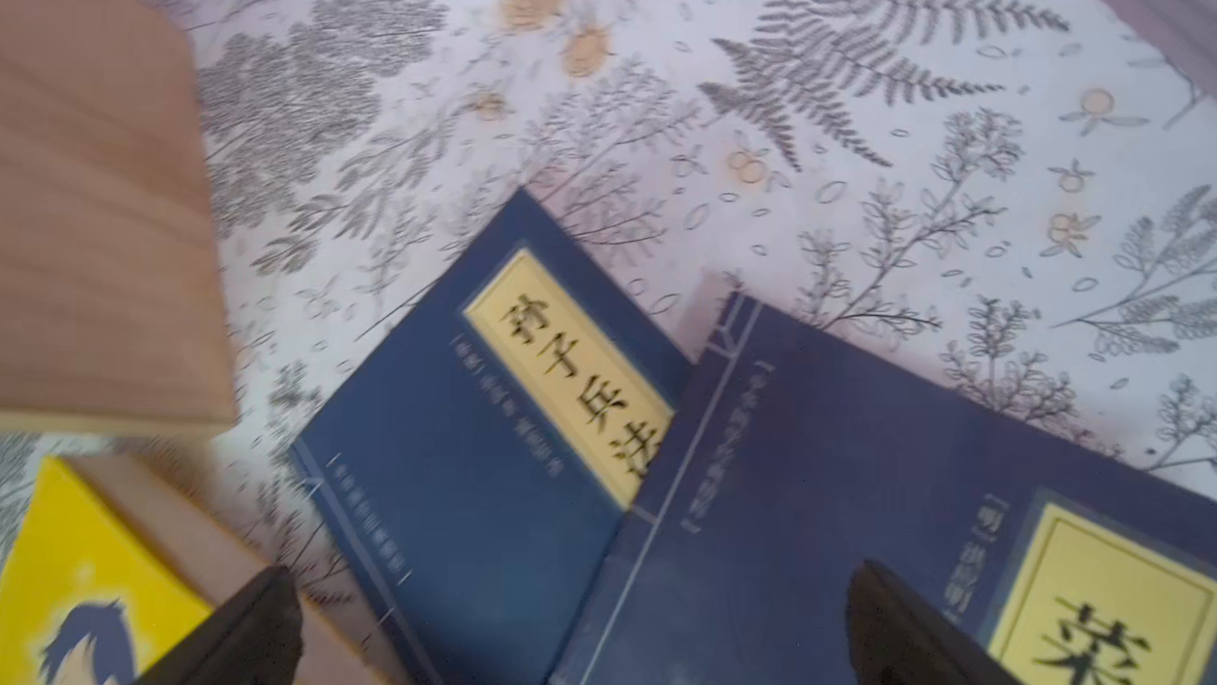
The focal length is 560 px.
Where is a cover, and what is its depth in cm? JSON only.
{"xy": [474, 455], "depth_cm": 18.8}
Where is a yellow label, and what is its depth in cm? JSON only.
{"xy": [601, 403], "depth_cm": 18.2}
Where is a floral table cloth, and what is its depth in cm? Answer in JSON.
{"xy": [695, 11], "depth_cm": 22.6}
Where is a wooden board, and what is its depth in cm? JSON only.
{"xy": [2, 288], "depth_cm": 16.1}
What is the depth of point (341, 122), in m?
0.257
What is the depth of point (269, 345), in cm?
23.3
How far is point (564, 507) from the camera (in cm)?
17.6
